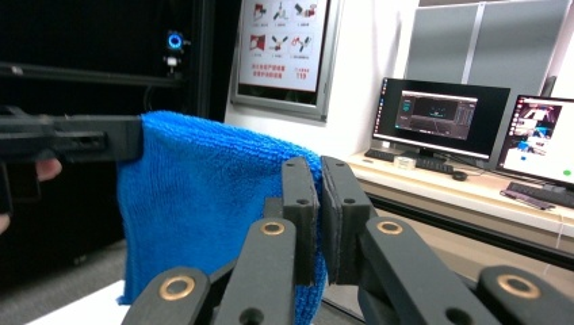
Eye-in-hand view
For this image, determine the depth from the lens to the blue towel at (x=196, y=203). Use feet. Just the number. 0.5
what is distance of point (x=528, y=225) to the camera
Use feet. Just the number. 3.5
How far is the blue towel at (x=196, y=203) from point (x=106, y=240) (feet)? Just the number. 6.0
